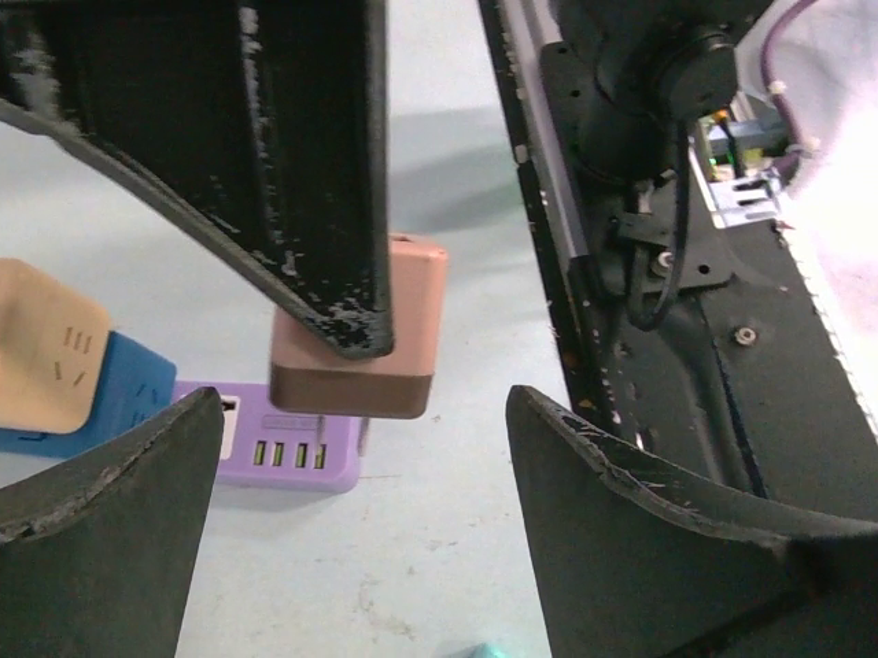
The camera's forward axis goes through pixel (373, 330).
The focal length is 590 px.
Question: Write the position of the plug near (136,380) relative to the camera as x, y, z, in inches, using the axes x right, y up, z backward.
Answer: (-4.4, -0.9, -10.9)

Question: Quick one: the purple power strip relative to the gripper fingertips, in inches, axes x right, y up, z backward?
Answer: (-1.5, -1.7, -5.7)

